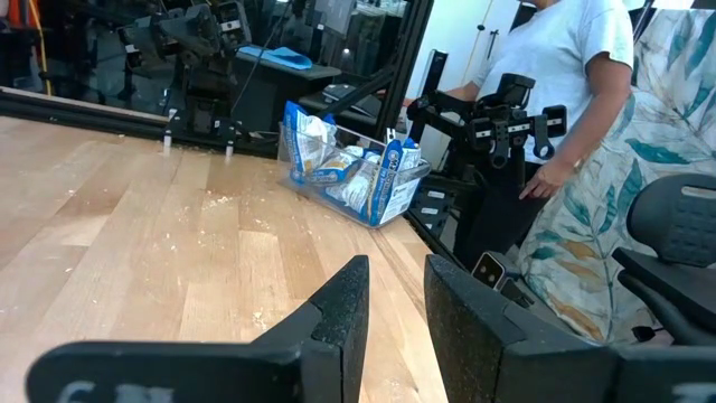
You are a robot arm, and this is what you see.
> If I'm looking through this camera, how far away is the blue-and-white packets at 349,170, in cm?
58.5
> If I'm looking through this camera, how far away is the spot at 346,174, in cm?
58.5
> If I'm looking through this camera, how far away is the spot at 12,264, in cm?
30.2
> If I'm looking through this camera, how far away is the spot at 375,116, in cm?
79.5
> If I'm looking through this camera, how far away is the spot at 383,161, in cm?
53.9
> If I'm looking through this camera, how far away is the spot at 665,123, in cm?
172.6
